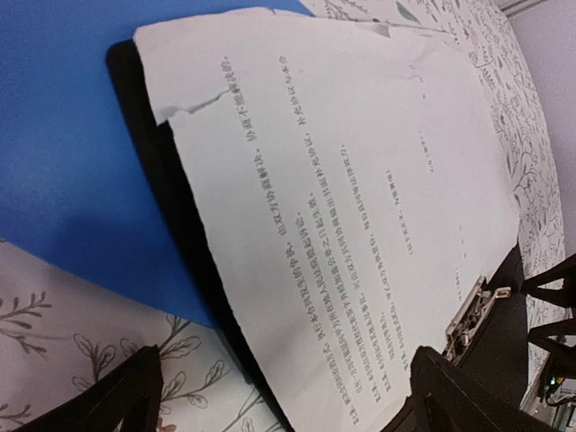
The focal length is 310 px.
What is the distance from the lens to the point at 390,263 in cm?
14.5

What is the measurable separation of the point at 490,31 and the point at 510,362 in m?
0.470

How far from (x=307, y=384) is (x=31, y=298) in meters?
0.111

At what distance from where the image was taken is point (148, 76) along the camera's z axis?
0.273ft

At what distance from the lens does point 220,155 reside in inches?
3.82

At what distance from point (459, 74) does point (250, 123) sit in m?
0.228

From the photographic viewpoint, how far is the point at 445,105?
0.642ft

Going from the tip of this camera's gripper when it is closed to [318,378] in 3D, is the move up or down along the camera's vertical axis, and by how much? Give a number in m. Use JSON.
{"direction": "down", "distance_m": 0.019}

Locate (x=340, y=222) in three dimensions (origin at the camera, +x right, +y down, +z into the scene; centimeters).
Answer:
(2.3, 0.5, 12.7)

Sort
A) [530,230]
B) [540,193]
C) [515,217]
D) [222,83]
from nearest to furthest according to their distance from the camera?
[222,83], [515,217], [530,230], [540,193]

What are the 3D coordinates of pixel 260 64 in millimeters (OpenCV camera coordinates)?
(-9, -55, 106)

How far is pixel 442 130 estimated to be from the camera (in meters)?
0.187

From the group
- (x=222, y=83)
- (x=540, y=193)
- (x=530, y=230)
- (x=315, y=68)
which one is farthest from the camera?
(x=540, y=193)

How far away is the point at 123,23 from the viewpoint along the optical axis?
8.4 cm

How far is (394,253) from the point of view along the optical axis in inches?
5.78

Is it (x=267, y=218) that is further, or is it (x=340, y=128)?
(x=340, y=128)

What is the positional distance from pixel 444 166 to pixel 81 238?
199mm

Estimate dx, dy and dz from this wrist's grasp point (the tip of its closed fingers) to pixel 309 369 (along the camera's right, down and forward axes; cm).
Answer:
(1.0, 1.3, 2.2)

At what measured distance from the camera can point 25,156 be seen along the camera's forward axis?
0.220 feet

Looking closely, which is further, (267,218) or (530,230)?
(530,230)

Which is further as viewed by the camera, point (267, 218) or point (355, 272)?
point (355, 272)

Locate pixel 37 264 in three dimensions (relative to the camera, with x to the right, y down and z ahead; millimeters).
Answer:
(-83, 18, 79)

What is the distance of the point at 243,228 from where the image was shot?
0.102m

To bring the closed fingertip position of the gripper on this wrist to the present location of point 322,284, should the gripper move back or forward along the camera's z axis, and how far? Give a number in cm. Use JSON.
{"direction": "forward", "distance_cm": 2.7}

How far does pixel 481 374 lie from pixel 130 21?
34.1cm

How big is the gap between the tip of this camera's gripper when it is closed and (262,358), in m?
0.014

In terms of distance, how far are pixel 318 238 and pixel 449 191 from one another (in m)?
0.118
